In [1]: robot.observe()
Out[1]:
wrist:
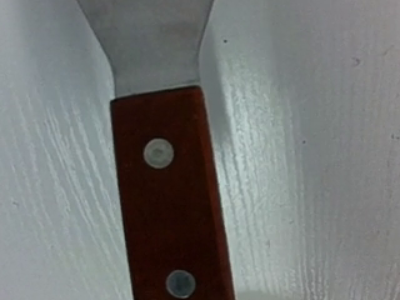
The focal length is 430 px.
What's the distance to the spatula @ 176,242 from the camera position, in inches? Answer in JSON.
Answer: {"estimate_in": 3.8}
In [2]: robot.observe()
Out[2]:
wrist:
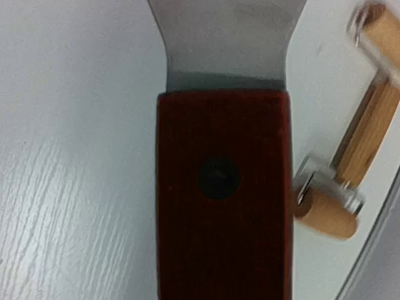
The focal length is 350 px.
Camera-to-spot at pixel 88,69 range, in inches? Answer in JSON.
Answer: {"estimate_in": 7.7}
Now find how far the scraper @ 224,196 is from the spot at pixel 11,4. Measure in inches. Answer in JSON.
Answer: {"estimate_in": 7.4}
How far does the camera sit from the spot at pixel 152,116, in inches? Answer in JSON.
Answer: {"estimate_in": 8.4}
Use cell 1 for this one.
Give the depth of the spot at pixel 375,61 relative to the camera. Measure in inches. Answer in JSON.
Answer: {"estimate_in": 5.6}
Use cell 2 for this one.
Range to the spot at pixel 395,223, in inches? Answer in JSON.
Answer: {"estimate_in": 12.0}
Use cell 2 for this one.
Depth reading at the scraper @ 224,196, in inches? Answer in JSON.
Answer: {"estimate_in": 2.2}
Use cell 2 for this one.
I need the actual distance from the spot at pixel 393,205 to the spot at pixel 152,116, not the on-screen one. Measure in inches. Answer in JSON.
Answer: {"estimate_in": 10.0}
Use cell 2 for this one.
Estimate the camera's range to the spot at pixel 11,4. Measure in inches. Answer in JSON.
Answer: {"estimate_in": 6.7}
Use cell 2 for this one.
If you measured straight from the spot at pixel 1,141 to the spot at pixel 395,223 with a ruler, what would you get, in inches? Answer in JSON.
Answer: {"estimate_in": 13.6}
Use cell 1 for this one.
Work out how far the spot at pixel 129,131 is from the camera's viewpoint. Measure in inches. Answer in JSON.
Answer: {"estimate_in": 3.9}
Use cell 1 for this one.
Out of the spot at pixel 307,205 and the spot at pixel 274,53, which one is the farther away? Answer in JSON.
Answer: {"estimate": "spot at pixel 307,205"}
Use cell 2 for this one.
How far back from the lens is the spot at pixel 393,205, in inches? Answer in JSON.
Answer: {"estimate_in": 12.1}
